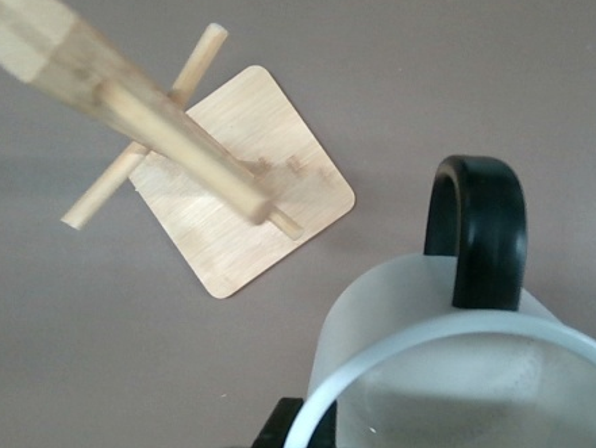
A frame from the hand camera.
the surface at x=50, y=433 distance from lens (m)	0.50
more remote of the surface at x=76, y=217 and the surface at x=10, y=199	surface at x=10, y=199
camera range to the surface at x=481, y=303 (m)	0.12
